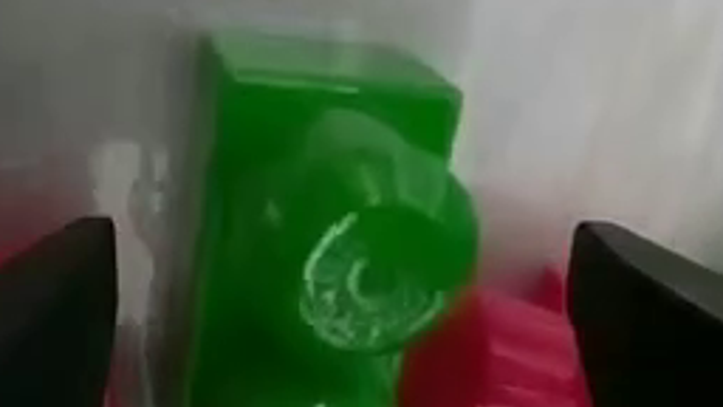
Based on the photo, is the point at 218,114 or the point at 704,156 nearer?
the point at 218,114

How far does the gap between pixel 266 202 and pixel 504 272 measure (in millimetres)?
61

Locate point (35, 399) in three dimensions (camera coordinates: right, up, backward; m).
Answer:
(-0.027, -0.016, -0.075)

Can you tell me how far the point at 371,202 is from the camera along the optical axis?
0.326ft

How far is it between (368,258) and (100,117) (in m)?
0.046

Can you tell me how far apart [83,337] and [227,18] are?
0.054 m

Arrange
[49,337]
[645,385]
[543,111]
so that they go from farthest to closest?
[543,111] → [645,385] → [49,337]

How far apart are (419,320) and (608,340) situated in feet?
0.068

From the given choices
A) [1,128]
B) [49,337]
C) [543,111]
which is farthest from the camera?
[543,111]

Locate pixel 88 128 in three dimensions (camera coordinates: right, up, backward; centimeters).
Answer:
(-3.8, 1.0, -12.4)

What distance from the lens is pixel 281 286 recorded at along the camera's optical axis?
103 mm

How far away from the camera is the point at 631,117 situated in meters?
0.149

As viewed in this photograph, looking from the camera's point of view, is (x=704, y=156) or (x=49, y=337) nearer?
(x=49, y=337)

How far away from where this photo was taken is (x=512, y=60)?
0.456 feet

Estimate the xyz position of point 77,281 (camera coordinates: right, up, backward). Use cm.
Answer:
(-2.6, -0.7, -8.3)

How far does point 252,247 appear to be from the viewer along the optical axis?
0.349 feet

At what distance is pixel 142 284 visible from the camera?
0.136 meters

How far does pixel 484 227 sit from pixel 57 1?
74 millimetres

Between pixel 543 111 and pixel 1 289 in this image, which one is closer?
pixel 1 289

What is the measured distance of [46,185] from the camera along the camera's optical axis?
0.411 ft

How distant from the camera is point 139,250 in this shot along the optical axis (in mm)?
133

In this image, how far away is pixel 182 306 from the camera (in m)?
0.139
